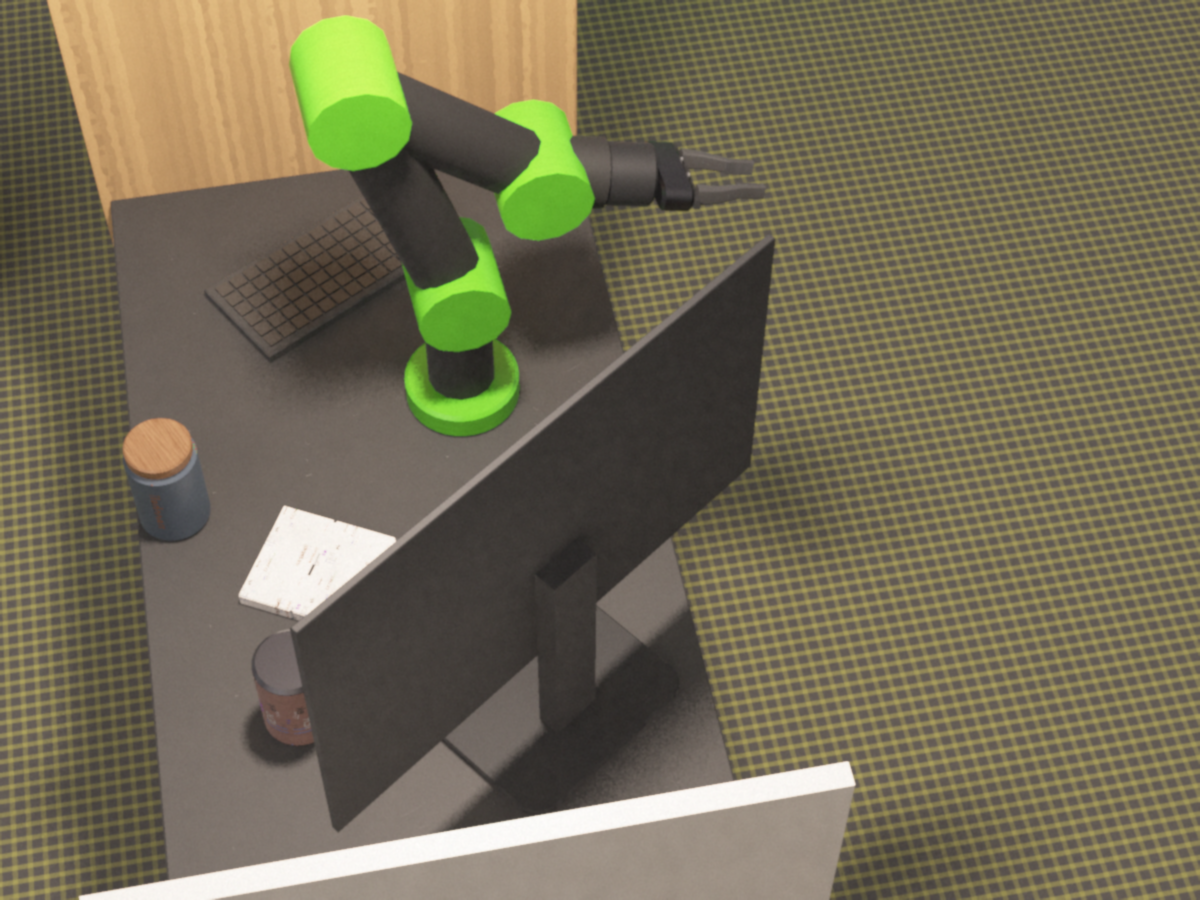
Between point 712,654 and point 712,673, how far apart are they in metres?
0.031

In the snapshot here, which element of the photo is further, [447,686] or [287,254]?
[287,254]

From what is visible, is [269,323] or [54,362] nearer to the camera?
[269,323]

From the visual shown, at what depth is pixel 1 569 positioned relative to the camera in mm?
3136

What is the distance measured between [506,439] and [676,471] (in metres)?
0.367

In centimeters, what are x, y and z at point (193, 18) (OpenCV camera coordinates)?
(-45.0, -47.8, 236.7)

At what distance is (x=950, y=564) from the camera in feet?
10.342

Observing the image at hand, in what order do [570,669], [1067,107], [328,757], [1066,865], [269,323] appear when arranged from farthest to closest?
1. [1067,107]
2. [1066,865]
3. [269,323]
4. [570,669]
5. [328,757]

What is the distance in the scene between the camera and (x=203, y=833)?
6.838ft

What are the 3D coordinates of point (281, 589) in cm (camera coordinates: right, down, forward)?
(-33.3, 14.6, 223.1)

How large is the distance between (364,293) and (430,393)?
183 mm

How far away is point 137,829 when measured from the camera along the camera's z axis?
289.4cm

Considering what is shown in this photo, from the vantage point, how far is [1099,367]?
11.058ft

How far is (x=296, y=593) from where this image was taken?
2.228 meters

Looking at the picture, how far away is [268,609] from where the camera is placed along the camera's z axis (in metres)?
2.229

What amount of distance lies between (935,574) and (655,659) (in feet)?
3.435

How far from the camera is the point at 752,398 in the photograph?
2.081 m
